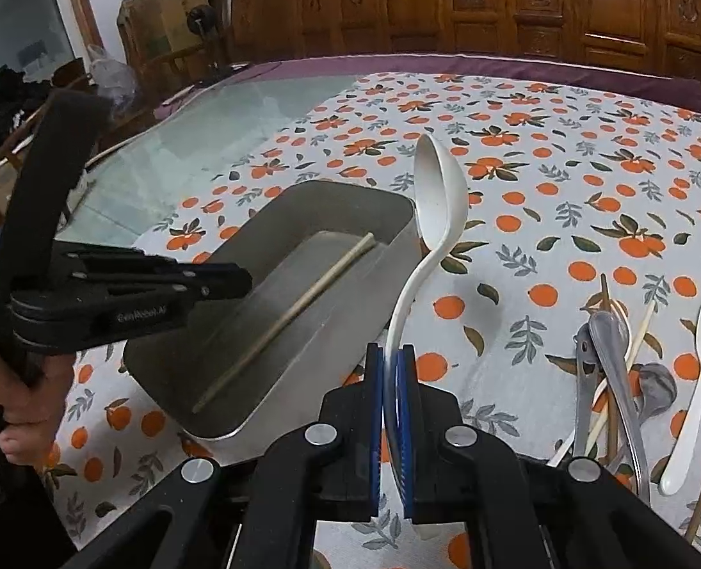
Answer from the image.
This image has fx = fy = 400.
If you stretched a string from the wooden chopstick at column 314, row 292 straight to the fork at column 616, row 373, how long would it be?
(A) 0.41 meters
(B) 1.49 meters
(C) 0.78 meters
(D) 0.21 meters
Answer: D
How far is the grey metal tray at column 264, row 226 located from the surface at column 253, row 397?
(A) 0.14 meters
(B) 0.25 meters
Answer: A
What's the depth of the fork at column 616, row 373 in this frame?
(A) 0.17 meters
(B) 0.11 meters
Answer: A
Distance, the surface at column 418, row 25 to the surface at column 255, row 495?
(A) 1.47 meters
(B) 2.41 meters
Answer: A
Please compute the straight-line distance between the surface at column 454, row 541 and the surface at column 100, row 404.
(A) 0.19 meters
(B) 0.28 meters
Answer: B
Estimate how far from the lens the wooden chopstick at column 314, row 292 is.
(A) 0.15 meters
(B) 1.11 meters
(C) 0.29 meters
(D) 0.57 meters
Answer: C
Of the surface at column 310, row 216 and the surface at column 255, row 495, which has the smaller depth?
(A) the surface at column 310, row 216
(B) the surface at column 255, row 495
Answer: B
